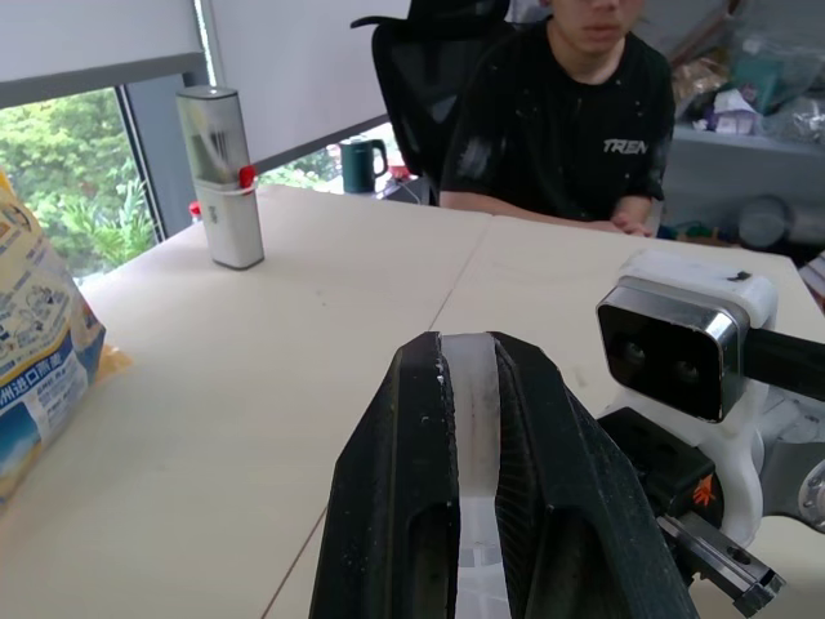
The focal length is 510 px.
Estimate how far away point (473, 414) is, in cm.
8.4
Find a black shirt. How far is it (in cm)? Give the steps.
Location: (545, 142)
Edges: (462, 107), (671, 136)
Apparent span = √((671 - 462)² + (136 - 107)²) = 211 px
Physical span ≈ 40.4 cm
Distance = focal length × physical span / apparent span = 510 × 40.4 / 211 = 97.6 cm
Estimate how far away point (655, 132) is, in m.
0.940
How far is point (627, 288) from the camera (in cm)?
16.4
